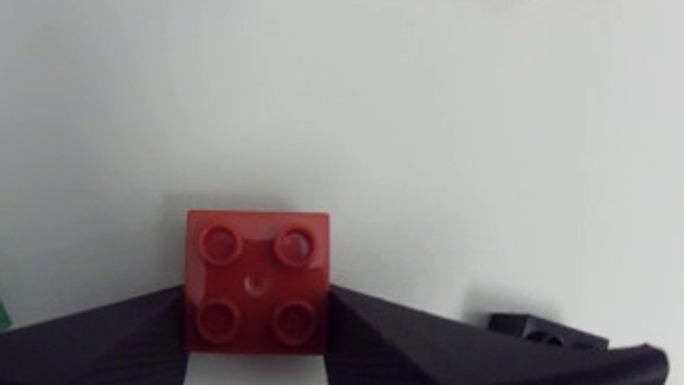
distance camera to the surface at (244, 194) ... 0.121 m
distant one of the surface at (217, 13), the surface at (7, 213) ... The surface at (217, 13)
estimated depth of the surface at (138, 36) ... 0.125 m
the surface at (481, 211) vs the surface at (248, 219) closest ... The surface at (248, 219)
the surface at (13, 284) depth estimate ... 0.104 m
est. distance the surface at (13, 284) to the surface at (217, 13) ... 0.099 m
